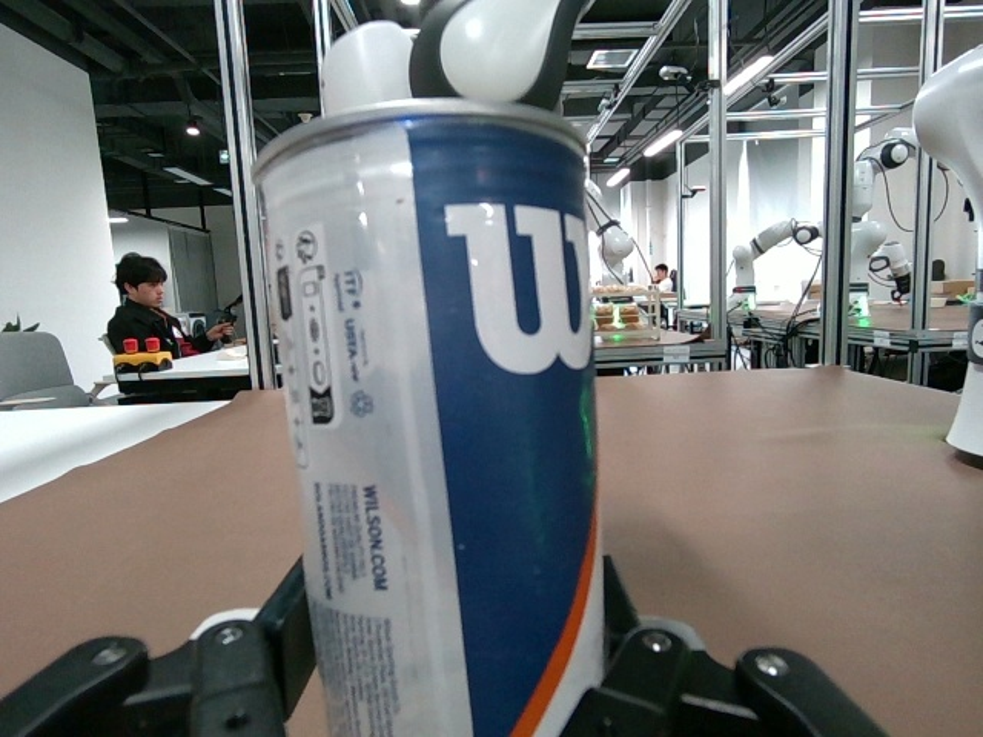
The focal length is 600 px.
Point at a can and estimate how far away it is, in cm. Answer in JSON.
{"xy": [424, 231], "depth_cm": 10.0}
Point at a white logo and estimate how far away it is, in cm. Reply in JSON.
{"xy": [519, 352], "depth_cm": 10.6}
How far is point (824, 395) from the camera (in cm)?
91.2
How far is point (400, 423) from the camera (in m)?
0.103
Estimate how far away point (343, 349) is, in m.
0.104
